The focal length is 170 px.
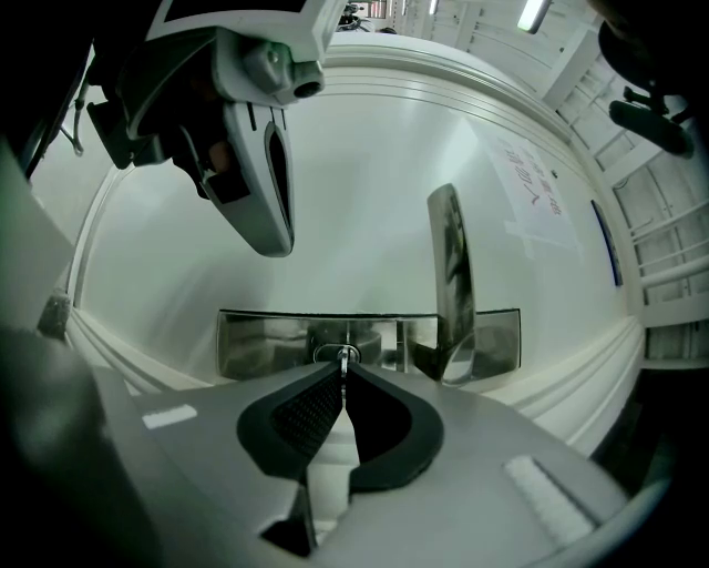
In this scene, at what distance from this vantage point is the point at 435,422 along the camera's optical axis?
49mm

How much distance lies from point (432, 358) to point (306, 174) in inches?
9.14

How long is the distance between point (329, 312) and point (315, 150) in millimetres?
218

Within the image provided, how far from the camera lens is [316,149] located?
0.196 meters

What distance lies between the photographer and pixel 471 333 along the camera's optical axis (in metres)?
0.076

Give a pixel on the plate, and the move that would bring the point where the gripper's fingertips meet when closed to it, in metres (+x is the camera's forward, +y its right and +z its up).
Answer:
(266, 343), offset (0.029, -0.070, -0.004)

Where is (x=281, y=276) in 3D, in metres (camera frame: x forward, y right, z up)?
(0.157, -0.070, 0.004)

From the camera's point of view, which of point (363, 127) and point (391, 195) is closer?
point (391, 195)

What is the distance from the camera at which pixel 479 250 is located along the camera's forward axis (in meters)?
0.162

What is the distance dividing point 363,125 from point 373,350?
1.024 ft

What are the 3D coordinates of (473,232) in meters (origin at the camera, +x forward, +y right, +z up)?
(0.167, 0.143, 0.057)

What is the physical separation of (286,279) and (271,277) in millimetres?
16

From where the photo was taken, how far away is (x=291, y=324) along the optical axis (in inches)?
5.52

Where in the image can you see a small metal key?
(345, 359)

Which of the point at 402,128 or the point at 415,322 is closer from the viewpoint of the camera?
the point at 415,322

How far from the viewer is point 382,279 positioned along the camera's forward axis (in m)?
0.156

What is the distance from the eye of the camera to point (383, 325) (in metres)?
0.135

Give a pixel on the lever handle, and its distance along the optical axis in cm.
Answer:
(452, 279), 9.1 cm

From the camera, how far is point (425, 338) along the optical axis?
13.0 centimetres

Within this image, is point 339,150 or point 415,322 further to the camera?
point 339,150
